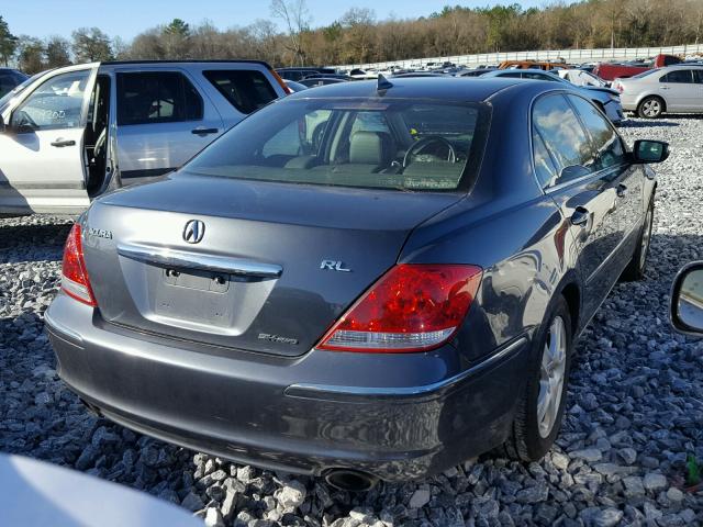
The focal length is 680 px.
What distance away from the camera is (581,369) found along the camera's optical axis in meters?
3.82

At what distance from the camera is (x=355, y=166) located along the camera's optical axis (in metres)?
2.90

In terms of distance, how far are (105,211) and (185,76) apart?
470 cm

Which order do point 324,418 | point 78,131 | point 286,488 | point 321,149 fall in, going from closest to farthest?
point 324,418
point 286,488
point 321,149
point 78,131

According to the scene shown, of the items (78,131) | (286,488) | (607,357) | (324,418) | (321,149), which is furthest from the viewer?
(78,131)

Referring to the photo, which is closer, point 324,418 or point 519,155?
point 324,418

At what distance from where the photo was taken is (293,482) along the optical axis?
2.73 meters

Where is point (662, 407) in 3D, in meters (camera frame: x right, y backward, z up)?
(1.56, -3.38, -0.72)

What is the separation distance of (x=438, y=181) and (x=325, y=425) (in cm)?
108

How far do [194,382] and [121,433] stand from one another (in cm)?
116

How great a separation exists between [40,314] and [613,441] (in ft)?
12.5

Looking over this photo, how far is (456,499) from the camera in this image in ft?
8.73

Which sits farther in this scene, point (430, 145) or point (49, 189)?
point (49, 189)

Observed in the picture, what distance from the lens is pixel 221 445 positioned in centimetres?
227

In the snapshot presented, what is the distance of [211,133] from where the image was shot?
679 centimetres

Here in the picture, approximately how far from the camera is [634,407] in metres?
3.40

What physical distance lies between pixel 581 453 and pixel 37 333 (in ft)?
11.2

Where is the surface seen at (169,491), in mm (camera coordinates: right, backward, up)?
(-736, -2740, -923)

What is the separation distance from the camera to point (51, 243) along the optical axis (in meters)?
7.19

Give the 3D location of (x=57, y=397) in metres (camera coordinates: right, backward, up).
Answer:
(-1.54, -3.54, -0.70)

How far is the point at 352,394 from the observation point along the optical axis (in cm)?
205

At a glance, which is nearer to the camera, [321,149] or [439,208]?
[439,208]

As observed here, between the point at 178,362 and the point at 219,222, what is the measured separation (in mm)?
488
